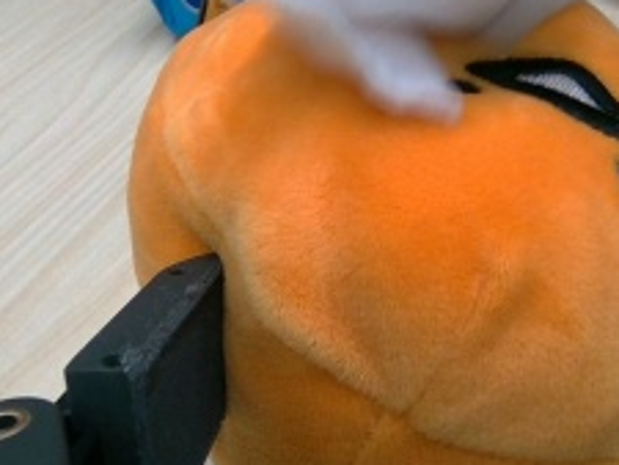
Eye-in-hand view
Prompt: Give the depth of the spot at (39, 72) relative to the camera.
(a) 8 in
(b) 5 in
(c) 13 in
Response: c

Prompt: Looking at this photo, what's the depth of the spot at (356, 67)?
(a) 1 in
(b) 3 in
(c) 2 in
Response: b

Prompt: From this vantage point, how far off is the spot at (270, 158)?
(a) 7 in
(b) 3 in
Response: b

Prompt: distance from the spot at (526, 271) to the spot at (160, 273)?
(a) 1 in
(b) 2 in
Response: b

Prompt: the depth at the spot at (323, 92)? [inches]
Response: 3 in

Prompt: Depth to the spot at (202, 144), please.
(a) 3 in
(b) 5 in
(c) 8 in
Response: a

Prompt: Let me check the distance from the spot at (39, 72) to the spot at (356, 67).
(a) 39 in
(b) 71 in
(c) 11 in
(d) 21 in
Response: c

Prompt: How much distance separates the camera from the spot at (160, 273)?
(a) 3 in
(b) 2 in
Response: a

